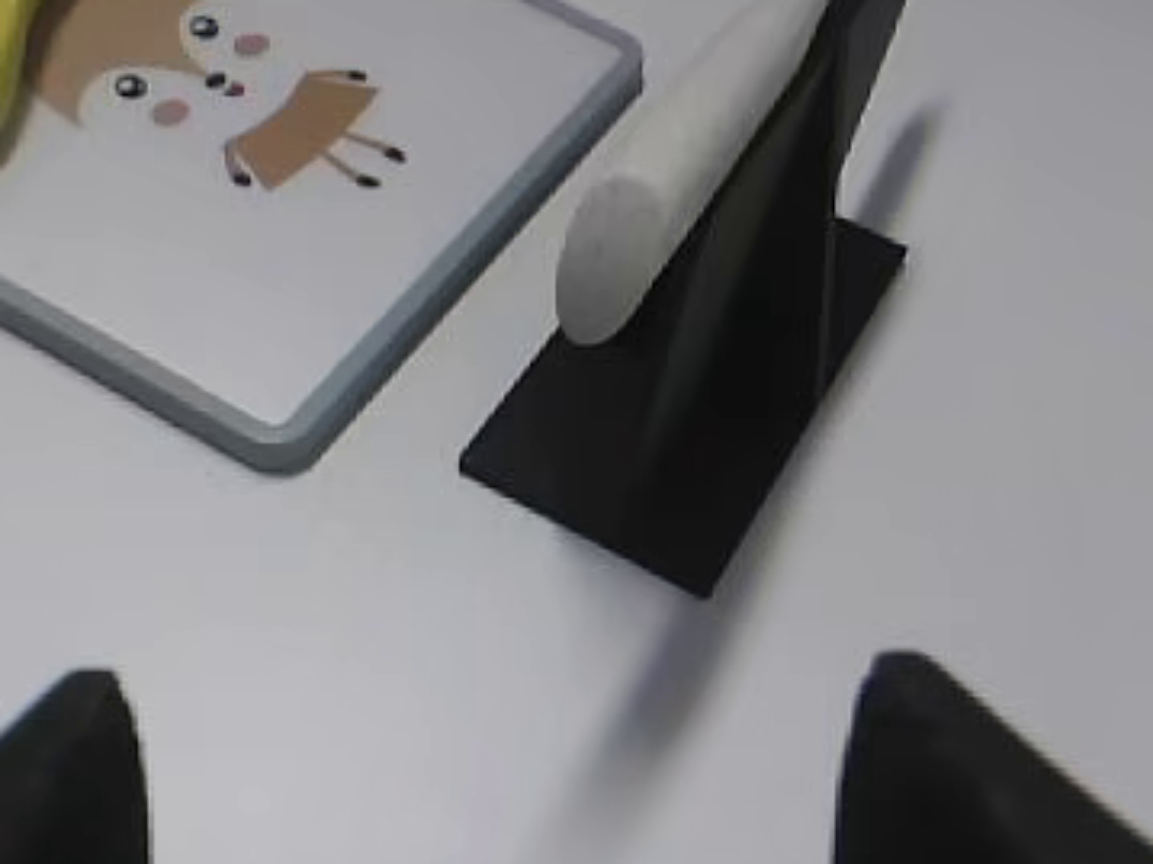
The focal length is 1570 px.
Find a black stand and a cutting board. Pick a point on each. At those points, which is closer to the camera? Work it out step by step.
Black stand: pixel (653, 438), depth ~ 40.2 cm
Cutting board: pixel (297, 120), depth ~ 49.7 cm
Comparison: 40.2 < 49.7
Answer: black stand
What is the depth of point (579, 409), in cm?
39.1
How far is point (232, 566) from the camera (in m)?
0.403
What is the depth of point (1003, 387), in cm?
47.5
